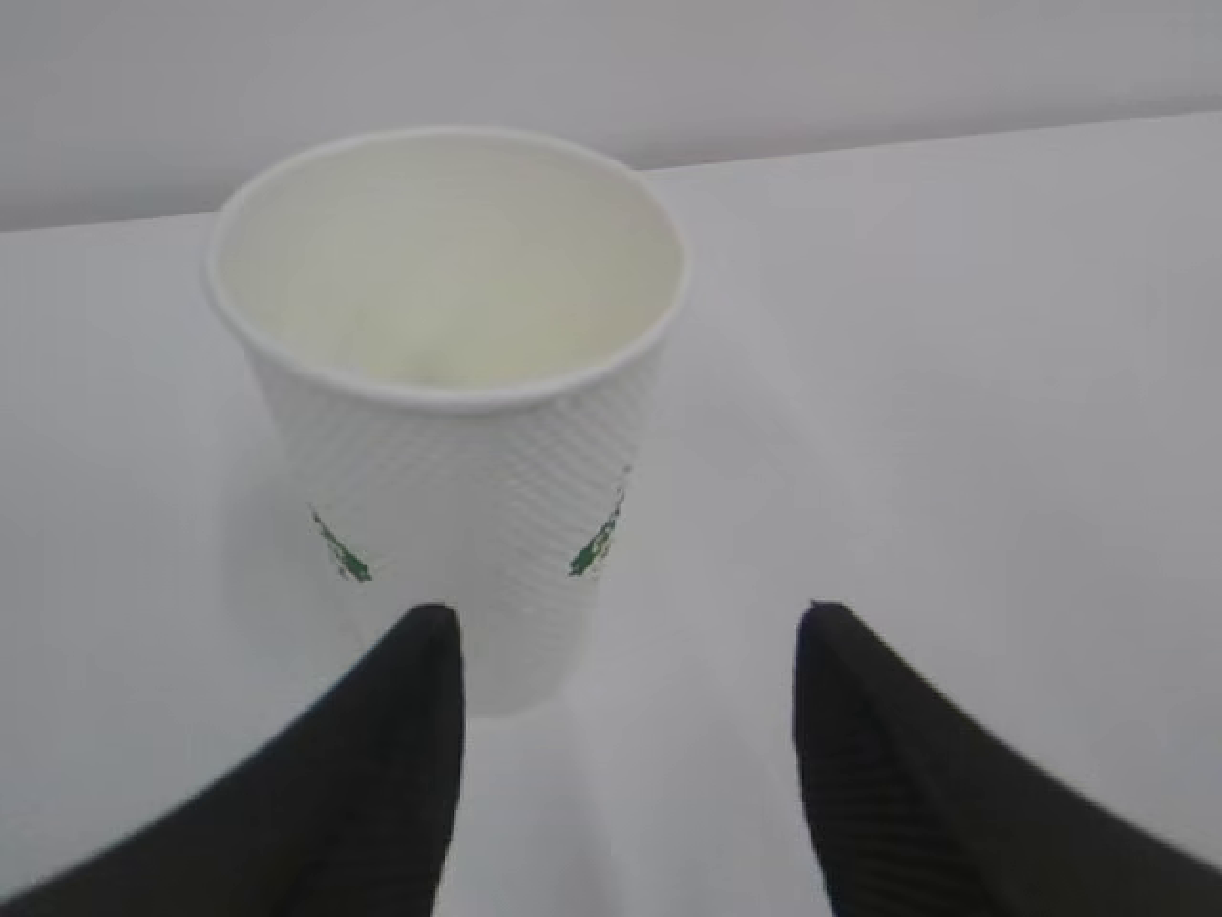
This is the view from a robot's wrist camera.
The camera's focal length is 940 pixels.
The cup @ x=449, y=402 is approximately 2.8 inches in width.
The real-world length of the cup @ x=449, y=402 comes to approximately 4.0 inches.
